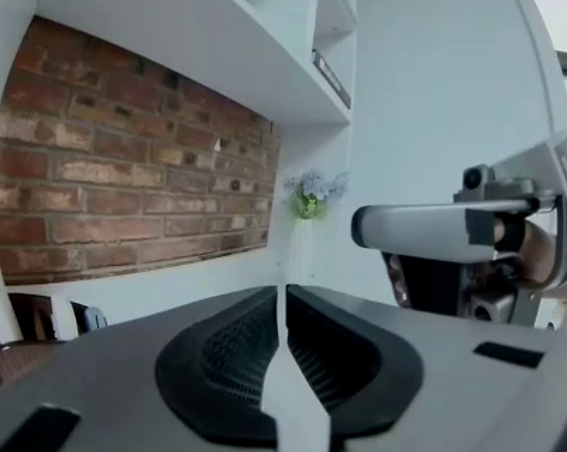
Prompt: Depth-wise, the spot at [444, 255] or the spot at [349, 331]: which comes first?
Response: spot at [349, 331]

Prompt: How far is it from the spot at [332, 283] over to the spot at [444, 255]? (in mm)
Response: 547

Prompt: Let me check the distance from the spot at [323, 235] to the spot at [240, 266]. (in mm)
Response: 259

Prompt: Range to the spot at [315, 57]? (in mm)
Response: 319

